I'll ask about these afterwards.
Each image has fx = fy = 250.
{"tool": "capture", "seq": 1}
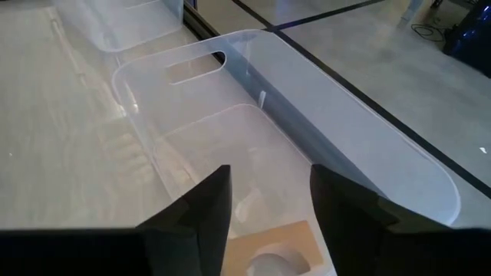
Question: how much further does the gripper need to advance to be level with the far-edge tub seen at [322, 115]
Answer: 12.0 cm

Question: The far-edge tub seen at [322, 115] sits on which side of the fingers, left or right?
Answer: Right

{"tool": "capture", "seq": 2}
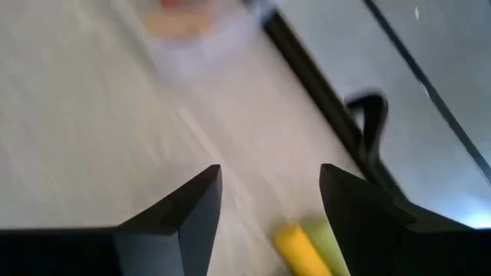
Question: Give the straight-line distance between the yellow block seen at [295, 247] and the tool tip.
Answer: 15.3 cm

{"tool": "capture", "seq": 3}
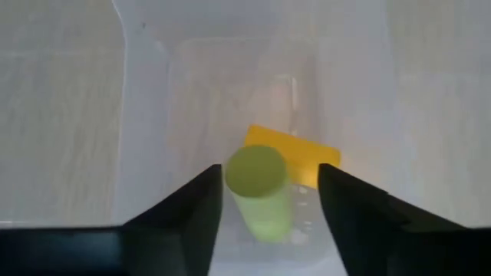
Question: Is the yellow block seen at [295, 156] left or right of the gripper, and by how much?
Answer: Right: 2.1 cm

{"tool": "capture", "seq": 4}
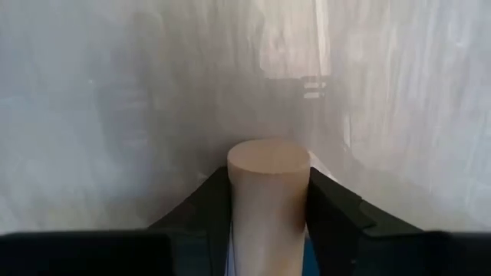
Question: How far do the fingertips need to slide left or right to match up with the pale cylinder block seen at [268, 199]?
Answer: Left: 0.3 cm

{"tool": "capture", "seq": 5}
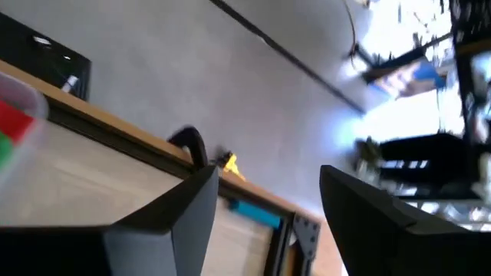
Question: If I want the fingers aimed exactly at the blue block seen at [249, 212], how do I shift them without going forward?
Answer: Left: 0.3 cm / down: 16.9 cm

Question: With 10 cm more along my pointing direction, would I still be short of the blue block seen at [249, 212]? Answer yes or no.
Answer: Yes

